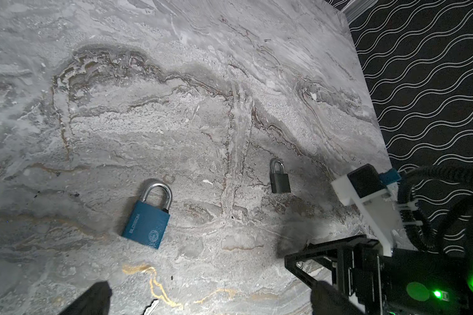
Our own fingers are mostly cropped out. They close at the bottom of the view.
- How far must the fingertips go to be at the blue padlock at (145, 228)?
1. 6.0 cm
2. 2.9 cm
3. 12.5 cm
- 3.
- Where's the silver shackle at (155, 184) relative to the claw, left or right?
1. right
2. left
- 2.
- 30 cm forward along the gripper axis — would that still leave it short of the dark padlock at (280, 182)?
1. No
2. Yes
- 1.
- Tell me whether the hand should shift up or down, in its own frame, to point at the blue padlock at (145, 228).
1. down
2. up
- 1.
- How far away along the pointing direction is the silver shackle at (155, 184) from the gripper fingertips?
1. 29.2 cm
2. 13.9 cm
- 2.
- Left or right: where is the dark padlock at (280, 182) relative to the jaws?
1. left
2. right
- 2.
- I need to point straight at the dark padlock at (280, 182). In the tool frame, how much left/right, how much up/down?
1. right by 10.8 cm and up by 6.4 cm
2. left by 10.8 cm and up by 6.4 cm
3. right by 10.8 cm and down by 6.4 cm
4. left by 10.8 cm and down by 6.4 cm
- 3.
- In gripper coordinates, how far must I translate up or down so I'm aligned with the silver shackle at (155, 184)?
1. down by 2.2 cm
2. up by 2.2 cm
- 1.
